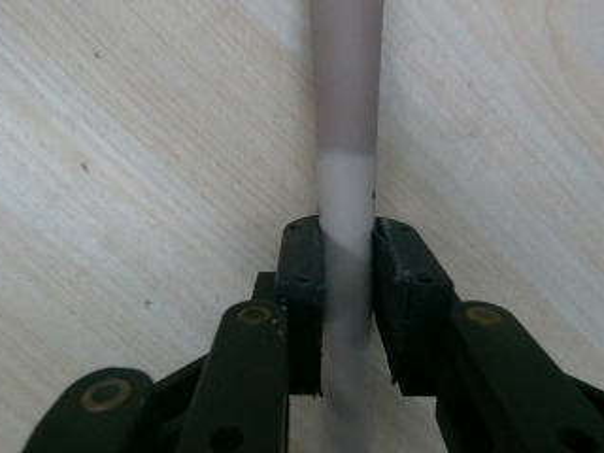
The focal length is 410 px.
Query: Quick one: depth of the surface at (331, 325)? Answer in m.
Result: About 0.093 m.
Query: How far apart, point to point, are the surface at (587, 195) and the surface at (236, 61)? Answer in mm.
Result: Somewhere around 109 mm.
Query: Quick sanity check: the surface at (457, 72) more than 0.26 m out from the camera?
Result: No
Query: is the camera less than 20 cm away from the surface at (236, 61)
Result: Yes
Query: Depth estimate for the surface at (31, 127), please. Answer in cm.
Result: Depth: 10.9 cm.
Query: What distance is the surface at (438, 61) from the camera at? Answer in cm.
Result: Maybe 11.3 cm.
